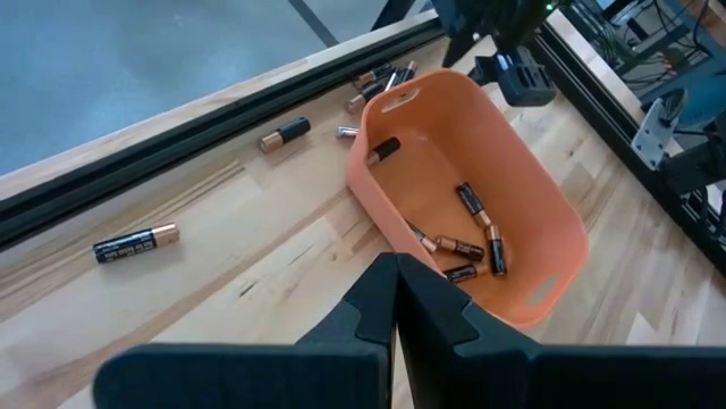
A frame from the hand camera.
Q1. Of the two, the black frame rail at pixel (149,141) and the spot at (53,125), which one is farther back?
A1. the spot at (53,125)

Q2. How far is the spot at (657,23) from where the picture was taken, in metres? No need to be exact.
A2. about 2.60m

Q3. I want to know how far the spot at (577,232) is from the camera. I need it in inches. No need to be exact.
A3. about 13in

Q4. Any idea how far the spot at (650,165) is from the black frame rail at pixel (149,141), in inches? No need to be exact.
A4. about 25in

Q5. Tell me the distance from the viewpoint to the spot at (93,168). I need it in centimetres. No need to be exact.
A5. about 24cm

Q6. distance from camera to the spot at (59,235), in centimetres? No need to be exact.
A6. about 23cm

